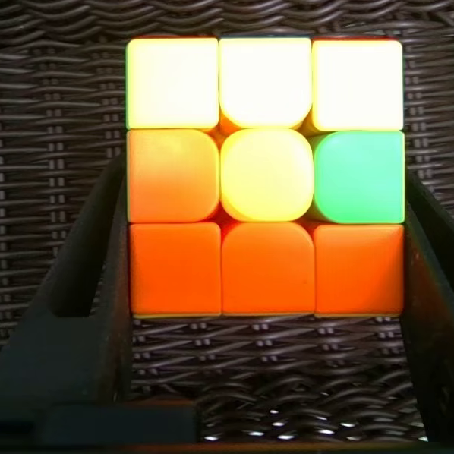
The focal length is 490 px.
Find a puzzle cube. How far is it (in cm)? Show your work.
Position in the image: (266, 178)
Edge pixels: (267, 127), (267, 221)
Size in pixels = 221 - 127 = 94 px
Real size: about 2.0 cm
Depth = focal length * real size / size in pixels = 490 * 2.0 / 94 = 10.4 cm
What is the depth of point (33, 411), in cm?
6.7
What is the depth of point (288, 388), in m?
0.172
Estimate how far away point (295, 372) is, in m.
0.175
